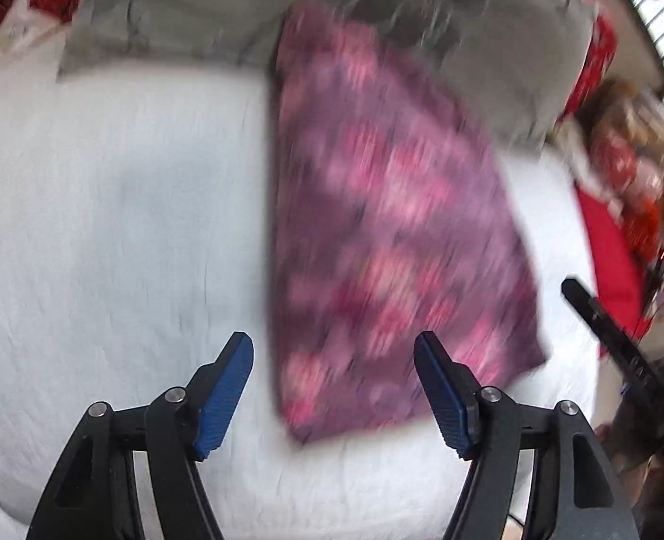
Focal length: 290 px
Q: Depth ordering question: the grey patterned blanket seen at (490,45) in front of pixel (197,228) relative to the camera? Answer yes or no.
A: no
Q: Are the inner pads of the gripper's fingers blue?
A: Yes, they are blue.
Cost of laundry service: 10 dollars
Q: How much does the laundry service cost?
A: 10 dollars
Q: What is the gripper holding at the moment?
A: The gripper isn't holding anything.
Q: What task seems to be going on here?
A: A piece of cloth seems to be being folded or picked up.
